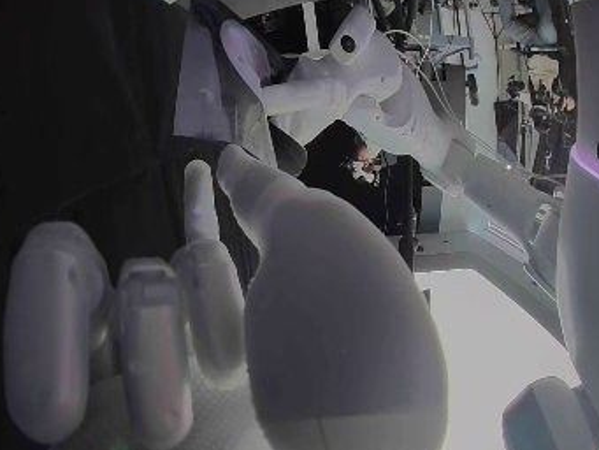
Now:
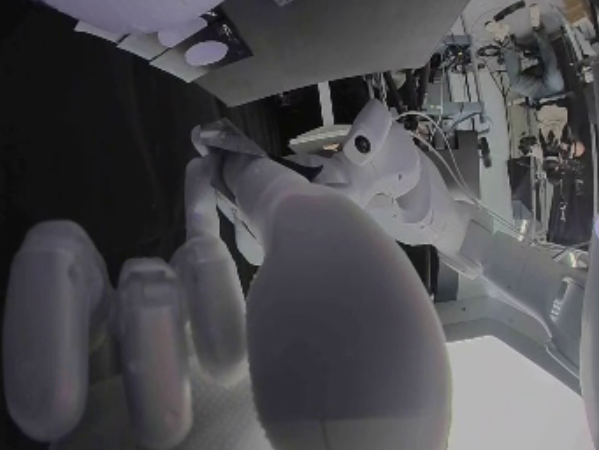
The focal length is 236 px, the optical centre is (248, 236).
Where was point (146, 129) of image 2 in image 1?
[126, 57]
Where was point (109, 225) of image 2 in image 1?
[95, 158]
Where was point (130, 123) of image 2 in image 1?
[110, 53]
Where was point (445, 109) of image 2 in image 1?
[433, 41]
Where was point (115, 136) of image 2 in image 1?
[95, 67]
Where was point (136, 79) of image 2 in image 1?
[113, 8]
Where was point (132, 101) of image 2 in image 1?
[110, 30]
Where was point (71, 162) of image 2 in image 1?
[52, 99]
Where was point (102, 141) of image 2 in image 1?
[82, 74]
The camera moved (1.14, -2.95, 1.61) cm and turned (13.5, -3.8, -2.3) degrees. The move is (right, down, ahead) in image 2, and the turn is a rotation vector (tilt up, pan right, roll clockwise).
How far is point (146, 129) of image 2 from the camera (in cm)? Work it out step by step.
Same point in image 1: (126, 57)
Lens distortion: too large to triangulate
Depth by eye: about 79.4 cm
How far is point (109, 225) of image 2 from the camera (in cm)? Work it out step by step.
Same point in image 1: (95, 158)
Lens distortion: too large to triangulate
Depth by eye: about 64.1 cm
